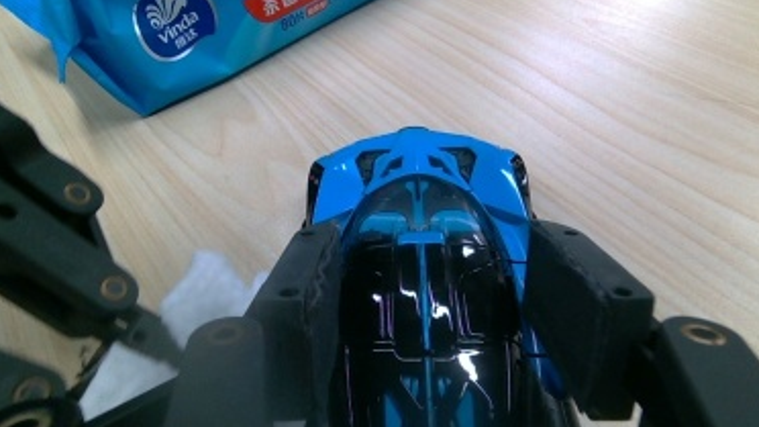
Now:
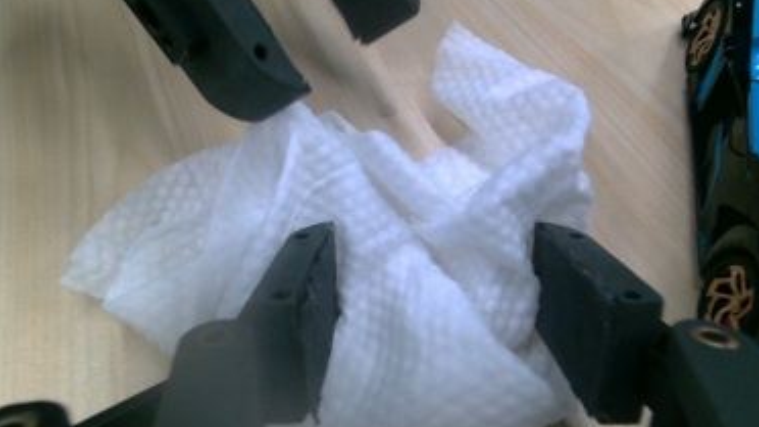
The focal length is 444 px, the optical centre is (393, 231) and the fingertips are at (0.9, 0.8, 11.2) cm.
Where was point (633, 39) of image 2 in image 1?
[283, 208]
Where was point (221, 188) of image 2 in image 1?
out of view
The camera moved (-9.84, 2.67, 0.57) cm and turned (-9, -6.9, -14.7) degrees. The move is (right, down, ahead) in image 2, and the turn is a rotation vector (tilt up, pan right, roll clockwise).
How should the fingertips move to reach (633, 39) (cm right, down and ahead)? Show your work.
In image 1: (283, 208)
Lens distortion: small
Corrected for the turn = (283, 208) rotated by (9, 6.9, 14.7) degrees = (354, 118)
Shift in x = 354 - 633 = -279 px
Pixels from centre = 354 - 393 = -39 px
Depth = (focal length * move right - pixels from centre * move ahead) / shift = (444 * (-9.84) - (-39) * 0.57) / (-279) = (-4368.96 - (-22.23)) / (-279) = -4346.73 / (-279) = 15.6 cm
Right of the camera = (x - centre x) * depth / focal length = (633 - 393) * 15.6 / 444 = 8.4 cm
Down from the camera = (y - centre y) * depth / focal length = (39 - 231) * 15.6 / 444 = -6.7 cm
From the fingertips = (right, down, depth) - fingertips = (8.4, -6.7, 15.6) - (0.9, 0.8, 11.2) = (7.5, -7.5, 4.4) cm
Between the fingers? no
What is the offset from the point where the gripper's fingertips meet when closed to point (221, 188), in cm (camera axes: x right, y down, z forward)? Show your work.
In image 1: out of view, so can't triangulate
Depth by eye ~ 10.4 cm
Right of the camera = (x - centre x) * depth / focal length = (221 - 393) * 10.4 / 444 = -4.0 cm
Down from the camera = (y - centre y) * depth / focal length = (188 - 231) * 10.4 / 444 = -1.0 cm
From the fingertips = (right, down, depth) - fingertips = (-4.0, -1.0, 10.4) - (0.9, 0.8, 11.2) = (-4.9, -1.8, -0.8) cm
Between the fingers? no
